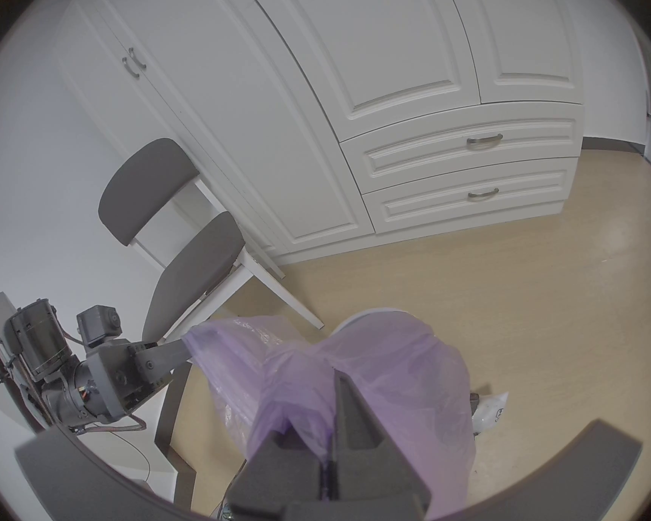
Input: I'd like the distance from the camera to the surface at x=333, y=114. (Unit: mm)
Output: 443 millimeters
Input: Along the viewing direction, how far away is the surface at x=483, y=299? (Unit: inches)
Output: 19.0 inches
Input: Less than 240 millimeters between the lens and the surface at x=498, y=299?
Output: No
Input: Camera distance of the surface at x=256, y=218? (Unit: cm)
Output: 76.9 centimeters
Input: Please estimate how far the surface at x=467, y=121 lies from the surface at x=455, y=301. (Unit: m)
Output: 0.508 meters
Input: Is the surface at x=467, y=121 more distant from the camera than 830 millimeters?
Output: No
